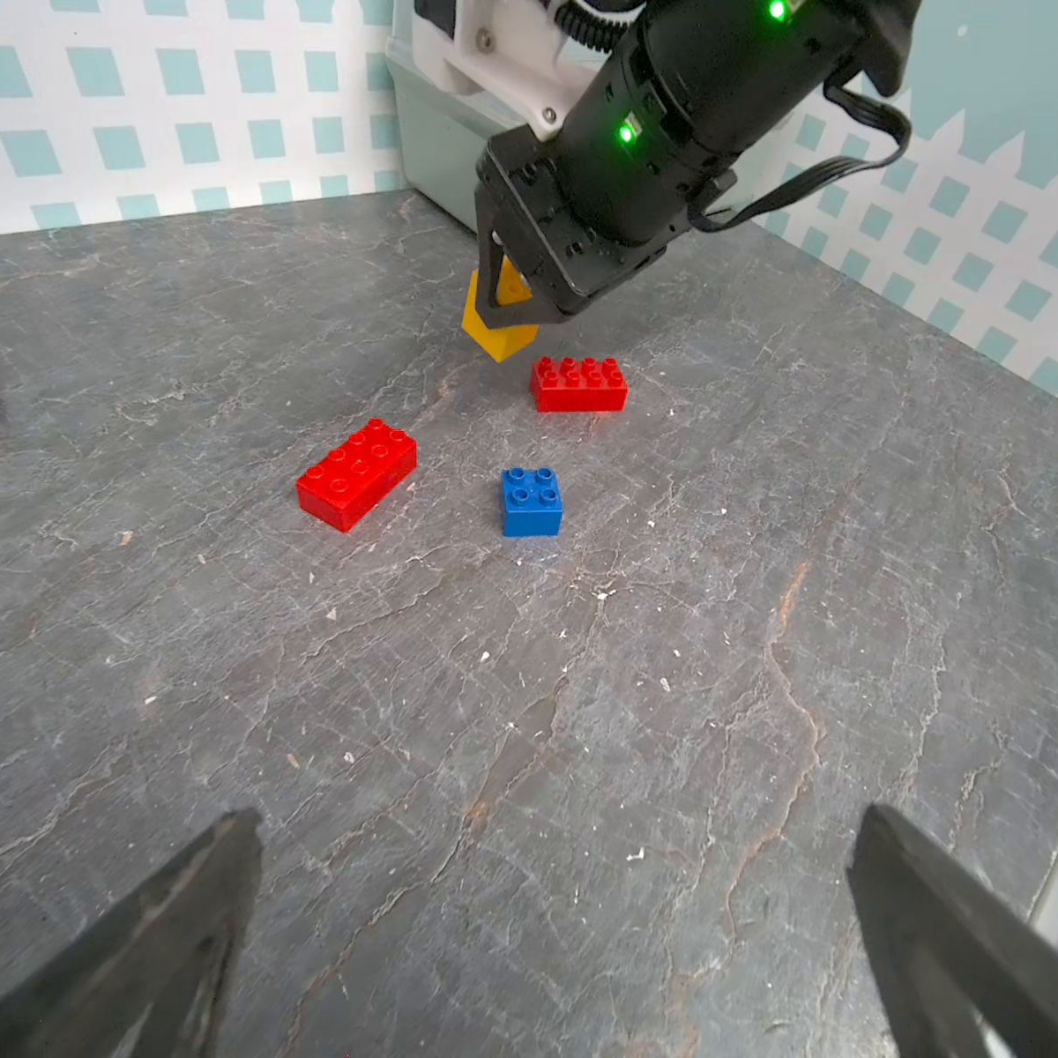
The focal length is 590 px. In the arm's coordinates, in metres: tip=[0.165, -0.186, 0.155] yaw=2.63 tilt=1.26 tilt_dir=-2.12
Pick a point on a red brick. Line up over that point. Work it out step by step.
Red brick: at (580, 385)
Where the gripper would land: (494, 1007)
Gap right in the image ≈ 0.035 m
Gap up in the image ≈ 0.317 m
Image right, in the arm's axes = (cos(yaw), sin(yaw)) = (cos(2.63), sin(2.63)) = (-0.872, 0.490)
Image up, in the arm's axes = (-sin(yaw), cos(yaw)) = (-0.490, -0.872)
Move = gap right × image right + gap up × image up = 0.035 × (-0.872, 0.490) + 0.317 × (-0.490, -0.872) = (-0.186, -0.259) m
Target = tip + move = (0.165, -0.186) + (-0.186, -0.259) = (-0.021, -0.445) m
Length of the move = √((-0.186)² + (-0.259)²) = 0.319 m
Lined up already (within 0.02 m)? 0.319 ≥ 0.02, so no
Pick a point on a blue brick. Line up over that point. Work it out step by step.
Blue brick: at (530, 502)
Where the gripper would land: (494, 1007)
Gap right in the image ≈ 0.004 m
Gap up in the image ≈ 0.205 m
Image right, in the arm's axes = (cos(yaw), sin(yaw)) = (cos(2.63), sin(2.63)) = (-0.872, 0.490)
Image up, in the arm's axes = (-sin(yaw), cos(yaw)) = (-0.490, -0.872)
Move = gap right × image right + gap up × image up = 0.004 × (-0.872, 0.490) + 0.205 × (-0.490, -0.872) = (-0.104, -0.177) m
Target = tip + move = (0.165, -0.186) + (-0.104, -0.177) = (0.061, -0.363) m
Length of the move = √((-0.104)² + (-0.177)²) = 0.205 m
Lined up already (within 0.02 m)? 0.205 ≥ 0.02, so no
